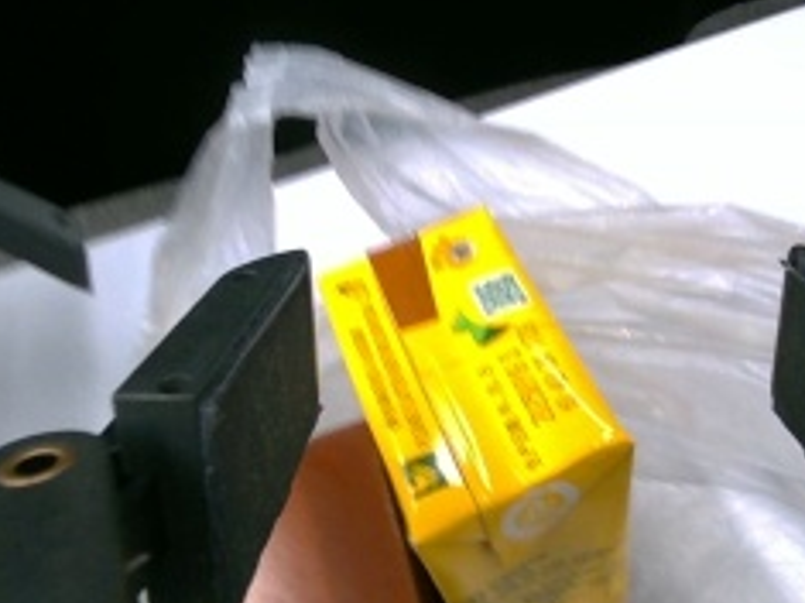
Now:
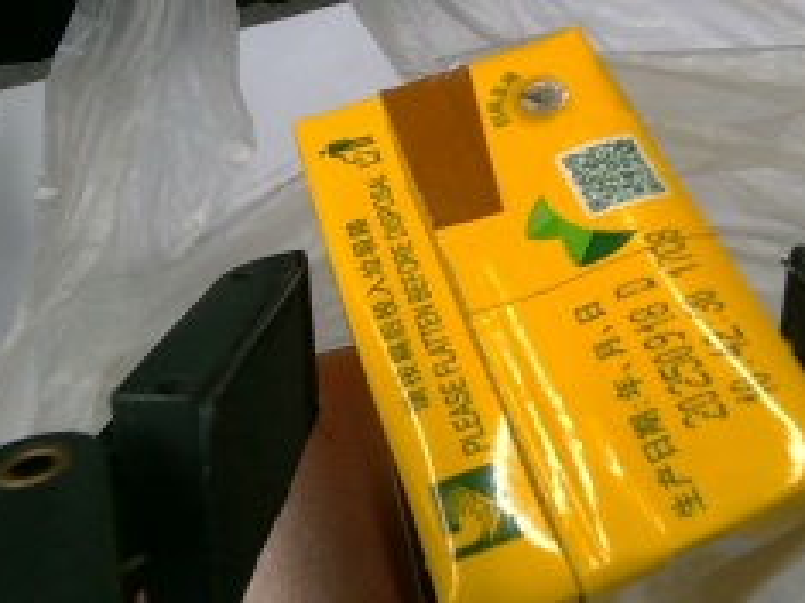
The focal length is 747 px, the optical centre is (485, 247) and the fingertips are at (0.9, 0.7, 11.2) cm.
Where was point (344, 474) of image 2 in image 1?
[363, 522]
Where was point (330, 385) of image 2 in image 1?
[347, 451]
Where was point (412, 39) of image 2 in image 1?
[391, 210]
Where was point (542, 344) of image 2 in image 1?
[458, 390]
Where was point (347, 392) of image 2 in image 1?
[355, 454]
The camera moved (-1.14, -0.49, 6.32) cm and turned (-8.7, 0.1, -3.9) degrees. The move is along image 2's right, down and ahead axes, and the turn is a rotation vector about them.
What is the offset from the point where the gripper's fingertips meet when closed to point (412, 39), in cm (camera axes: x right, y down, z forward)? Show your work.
Match in image 1: (391, 210)
Lens distortion: small
With the camera's turn undone = (391, 210) rotated by (8.7, -0.1, 3.9) degrees = (394, 88)
Shift in y = 88 − 39 = 49 px
Pixels from centre = 88 − 247 = -159 px
Depth = (focal length × move down − pixels from centre × move ahead) / shift = (747 × (-0.49) − (-159) × 6.32) / 49 = (-366.03 − (-1004.88)) / 49 = 638.85 / 49 = 13.0 cm
Right of the camera = (x − centre x) × depth / focal length = (412 − 485) × 13.0 / 747 = -1.3 cm
Down from the camera = (y − centre y) × depth / focal length = (39 − 247) × 13.0 / 747 = -3.6 cm
From the fingertips = (right, down, depth) − fingertips = (-1.3, -3.6, 13.0) − (0.9, 0.7, 11.2) = (-2.2, -4.3, 1.8) cm
If I closed now, would that point be between the fingertips? no
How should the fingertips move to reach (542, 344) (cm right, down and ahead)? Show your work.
Match in image 1: (458, 390)
Lens distortion: small
With the camera's turn undone = (458, 390) rotated by (8.7, -0.1, 3.9) degrees = (451, 273)
Shift in x = 451 − 542 = -91 px
Pixels from centre = 451 − 485 = -34 px
Depth = (focal length × move right − pixels from centre × move ahead) / shift = (747 × (-1.14) − (-34) × 6.32) / (-91) = (-851.58 − (-214.88)) / (-91) = -636.7 / (-91) = 7.0 cm
Right of the camera = (x − centre x) × depth / focal length = (542 − 485) × 7.0 / 747 = 0.5 cm
Down from the camera = (y − centre y) × depth / focal length = (344 − 247) × 7.0 / 747 = 0.9 cm
From the fingertips = (right, down, depth) − fingertips = (0.5, 0.9, 7.0) − (0.9, 0.7, 11.2) = (-0.4, 0.2, -4.2) cm
If I closed now, would that point be between the fingertips? maybe
